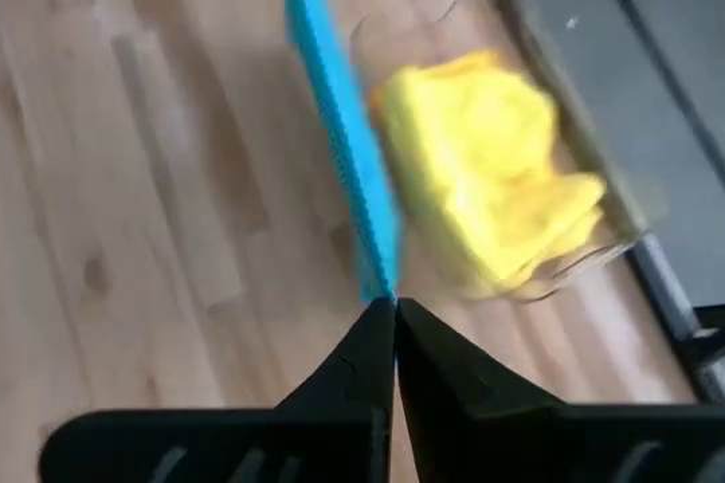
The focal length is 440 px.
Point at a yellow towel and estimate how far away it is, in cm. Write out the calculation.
Pixel: (508, 213)
Endpoints: (411, 208), (555, 118)
Size in the image = sqrt((555 - 411)^2 + (208 - 118)^2) = 170 px
Physical size: about 14.7 cm
Distance from the camera = focal length * physical size / size in the image = 440 * 14.7 / 170 = 38.0 cm
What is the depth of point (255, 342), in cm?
36.7
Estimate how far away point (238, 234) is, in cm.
38.5
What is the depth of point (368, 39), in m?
0.45
